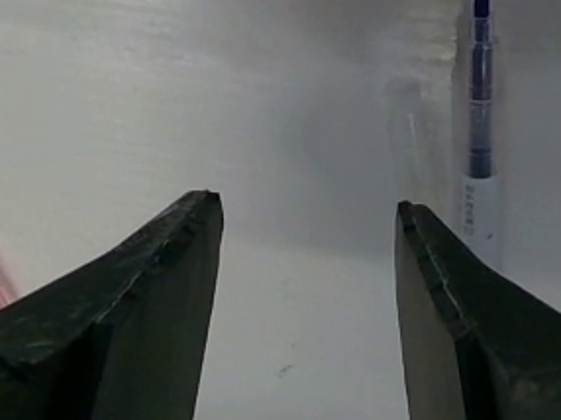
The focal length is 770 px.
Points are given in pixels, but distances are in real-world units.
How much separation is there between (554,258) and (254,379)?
96mm

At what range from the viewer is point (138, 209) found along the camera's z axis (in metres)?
0.199

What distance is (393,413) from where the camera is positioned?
248 mm

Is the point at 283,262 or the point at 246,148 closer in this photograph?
the point at 246,148

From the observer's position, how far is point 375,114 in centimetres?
17.8

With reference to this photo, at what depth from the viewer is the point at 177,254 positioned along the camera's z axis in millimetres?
118

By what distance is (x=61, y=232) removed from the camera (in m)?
0.204

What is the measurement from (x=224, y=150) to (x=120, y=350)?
10.1 cm

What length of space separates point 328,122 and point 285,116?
10 millimetres

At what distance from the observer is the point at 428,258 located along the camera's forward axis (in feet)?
0.359

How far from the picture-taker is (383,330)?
0.225 m

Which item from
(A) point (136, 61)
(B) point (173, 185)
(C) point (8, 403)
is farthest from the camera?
(B) point (173, 185)

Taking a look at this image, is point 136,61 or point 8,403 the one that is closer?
point 8,403

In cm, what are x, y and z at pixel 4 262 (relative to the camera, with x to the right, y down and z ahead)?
(-7.3, 1.3, 21.2)

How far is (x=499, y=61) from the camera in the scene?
168 millimetres

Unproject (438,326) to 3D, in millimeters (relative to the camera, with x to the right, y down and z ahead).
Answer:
(18, 13, 87)

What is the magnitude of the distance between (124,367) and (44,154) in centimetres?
10.9

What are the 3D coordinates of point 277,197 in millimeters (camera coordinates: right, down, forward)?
(-1, -4, 195)

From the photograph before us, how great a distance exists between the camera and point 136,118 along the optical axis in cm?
18.1

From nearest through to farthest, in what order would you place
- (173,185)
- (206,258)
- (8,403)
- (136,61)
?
(8,403), (206,258), (136,61), (173,185)

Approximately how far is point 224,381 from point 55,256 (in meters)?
0.065
